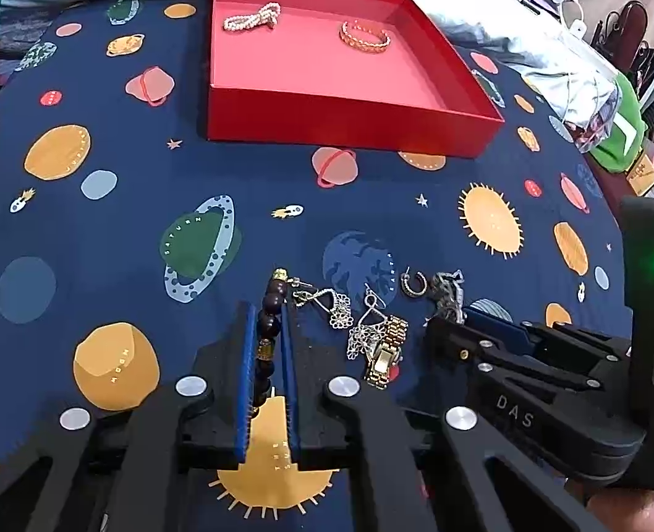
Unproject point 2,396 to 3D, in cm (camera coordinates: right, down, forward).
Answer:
(-16.3, 7.8, 13.7)

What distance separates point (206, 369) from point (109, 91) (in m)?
0.271

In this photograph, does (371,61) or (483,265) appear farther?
(371,61)

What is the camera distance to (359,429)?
6.8 cm

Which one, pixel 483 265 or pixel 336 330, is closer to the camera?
pixel 336 330

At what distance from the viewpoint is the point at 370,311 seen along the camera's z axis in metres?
0.227

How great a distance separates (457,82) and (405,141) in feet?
0.380

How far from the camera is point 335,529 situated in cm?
16.5

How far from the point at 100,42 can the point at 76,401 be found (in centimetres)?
32.3

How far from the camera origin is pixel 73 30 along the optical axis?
0.271 metres

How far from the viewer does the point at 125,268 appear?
0.192m

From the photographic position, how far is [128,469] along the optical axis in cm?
5.0

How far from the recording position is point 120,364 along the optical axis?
170 millimetres

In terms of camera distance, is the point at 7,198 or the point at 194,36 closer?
the point at 7,198

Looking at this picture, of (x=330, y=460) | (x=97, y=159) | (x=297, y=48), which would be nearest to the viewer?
(x=330, y=460)

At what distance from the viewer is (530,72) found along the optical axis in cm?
52.6

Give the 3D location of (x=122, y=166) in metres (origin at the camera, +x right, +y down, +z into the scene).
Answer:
(-0.135, -0.064, 0.219)

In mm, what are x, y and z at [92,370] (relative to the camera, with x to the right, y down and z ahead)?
(-116, 58, 163)

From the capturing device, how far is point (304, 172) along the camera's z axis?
0.259 meters

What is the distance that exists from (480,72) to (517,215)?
0.246 m

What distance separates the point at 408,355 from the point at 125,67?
317 millimetres

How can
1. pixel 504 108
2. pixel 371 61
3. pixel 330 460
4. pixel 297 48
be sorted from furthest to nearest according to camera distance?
1. pixel 504 108
2. pixel 371 61
3. pixel 297 48
4. pixel 330 460

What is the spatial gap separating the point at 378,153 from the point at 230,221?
133 millimetres
